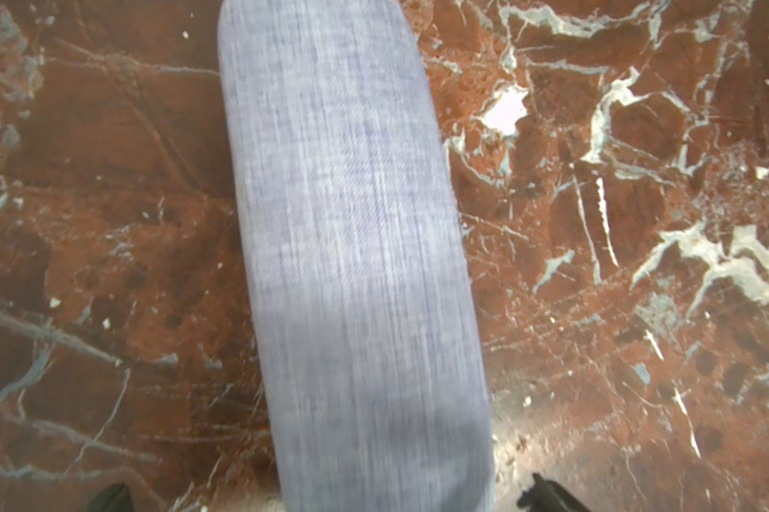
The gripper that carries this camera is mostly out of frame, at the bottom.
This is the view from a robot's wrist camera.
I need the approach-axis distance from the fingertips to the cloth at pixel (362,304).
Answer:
That'd be 0.8 inches.
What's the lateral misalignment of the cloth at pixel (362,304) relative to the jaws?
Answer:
From here, 0.3 inches to the right.
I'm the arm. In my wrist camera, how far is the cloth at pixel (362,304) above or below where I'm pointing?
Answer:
Just 1.6 inches up.
